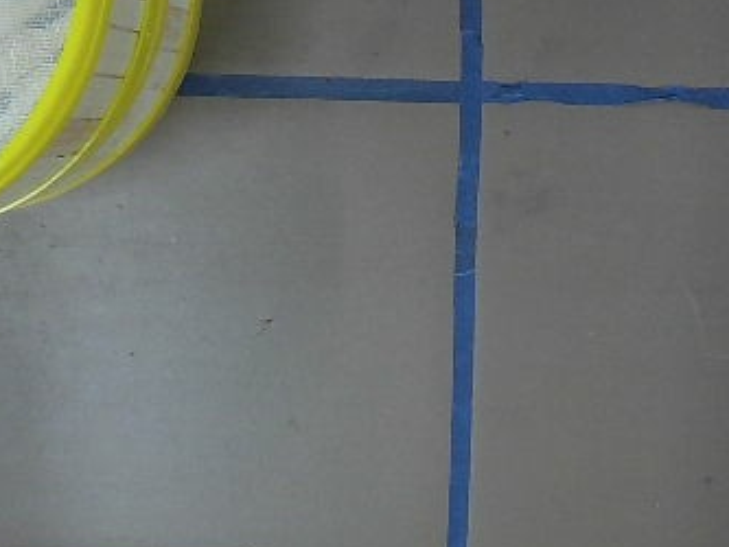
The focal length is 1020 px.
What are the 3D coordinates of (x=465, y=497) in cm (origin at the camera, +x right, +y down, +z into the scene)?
(5.0, 11.1, 50.0)

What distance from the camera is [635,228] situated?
0.469 m

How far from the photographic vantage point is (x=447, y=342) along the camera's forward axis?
487 millimetres

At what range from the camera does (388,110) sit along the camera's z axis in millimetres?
470

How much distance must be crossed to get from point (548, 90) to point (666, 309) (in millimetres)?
118

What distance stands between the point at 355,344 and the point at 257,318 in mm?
48

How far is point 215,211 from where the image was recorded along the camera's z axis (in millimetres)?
485

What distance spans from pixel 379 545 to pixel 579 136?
0.224 meters

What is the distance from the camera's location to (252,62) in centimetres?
47.2

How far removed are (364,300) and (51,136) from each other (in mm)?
171

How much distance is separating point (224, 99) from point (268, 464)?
176 millimetres

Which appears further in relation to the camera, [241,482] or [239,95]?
[241,482]

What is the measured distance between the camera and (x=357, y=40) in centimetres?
46.6

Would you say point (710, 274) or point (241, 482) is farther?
point (241, 482)

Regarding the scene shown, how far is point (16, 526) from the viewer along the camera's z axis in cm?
52.2

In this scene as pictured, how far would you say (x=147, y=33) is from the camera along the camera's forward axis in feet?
1.316

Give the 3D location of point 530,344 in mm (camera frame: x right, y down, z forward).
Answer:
(80, 34, 483)

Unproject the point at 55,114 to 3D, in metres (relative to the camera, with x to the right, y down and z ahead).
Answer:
(-0.103, -0.053, 0.360)

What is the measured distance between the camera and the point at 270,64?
0.471m

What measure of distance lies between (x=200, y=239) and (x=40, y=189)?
0.088 meters
